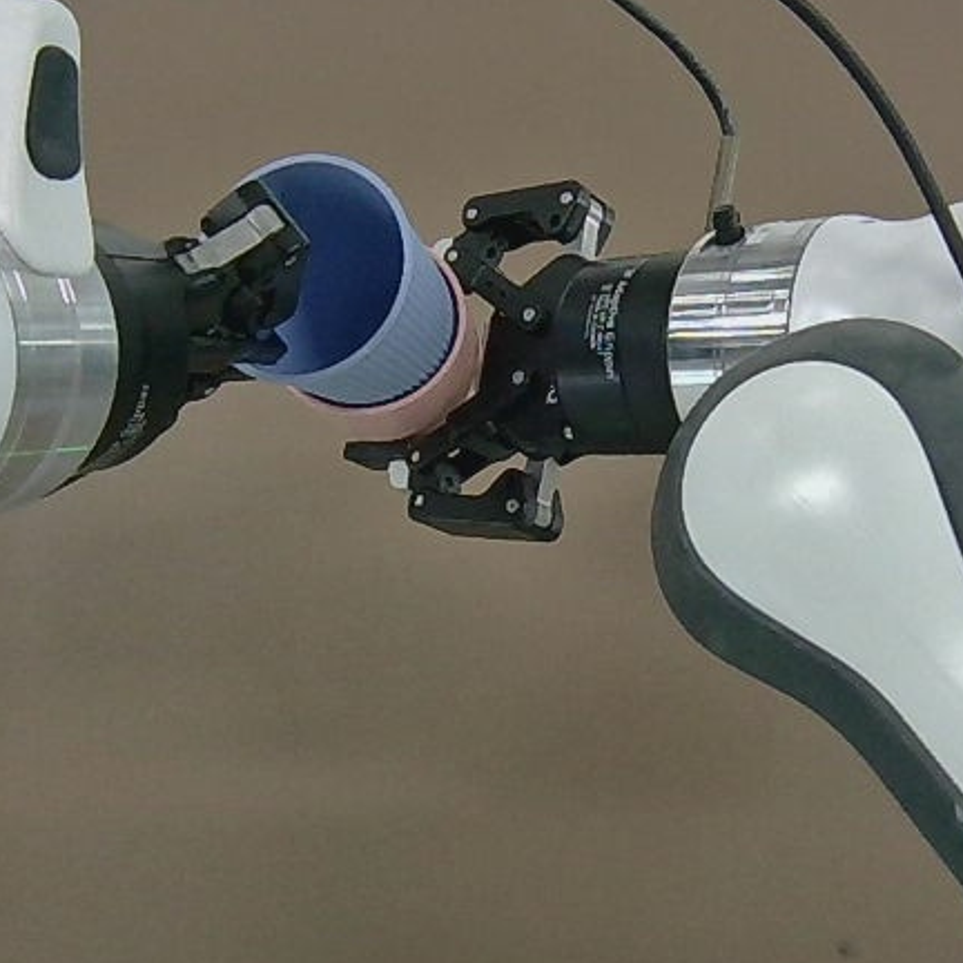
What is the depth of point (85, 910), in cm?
84.1
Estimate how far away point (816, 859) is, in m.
0.839
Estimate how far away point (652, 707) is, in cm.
84.6
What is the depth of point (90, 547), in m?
0.861
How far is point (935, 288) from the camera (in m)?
0.464
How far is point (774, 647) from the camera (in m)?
0.381
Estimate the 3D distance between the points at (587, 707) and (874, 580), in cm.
49.3
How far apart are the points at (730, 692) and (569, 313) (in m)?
0.349
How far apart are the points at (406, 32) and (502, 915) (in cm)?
50.8
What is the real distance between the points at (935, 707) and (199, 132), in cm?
67.0
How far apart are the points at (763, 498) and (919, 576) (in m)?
0.043
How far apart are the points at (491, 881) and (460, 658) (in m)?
0.124
